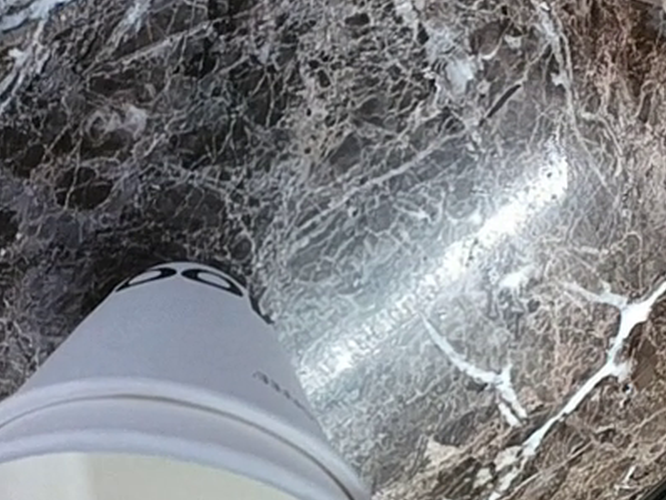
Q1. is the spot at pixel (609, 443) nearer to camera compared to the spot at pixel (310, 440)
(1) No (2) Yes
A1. (1)

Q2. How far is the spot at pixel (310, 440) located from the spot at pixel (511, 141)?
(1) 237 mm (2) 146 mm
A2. (2)

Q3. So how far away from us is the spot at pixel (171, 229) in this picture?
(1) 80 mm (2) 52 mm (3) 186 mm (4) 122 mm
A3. (3)

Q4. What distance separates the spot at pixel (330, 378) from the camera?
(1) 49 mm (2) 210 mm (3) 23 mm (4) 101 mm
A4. (2)

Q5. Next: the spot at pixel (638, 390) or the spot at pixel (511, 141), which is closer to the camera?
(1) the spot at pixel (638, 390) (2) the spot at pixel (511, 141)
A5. (2)

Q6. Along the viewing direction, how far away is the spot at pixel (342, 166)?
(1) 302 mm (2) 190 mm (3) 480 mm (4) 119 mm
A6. (2)

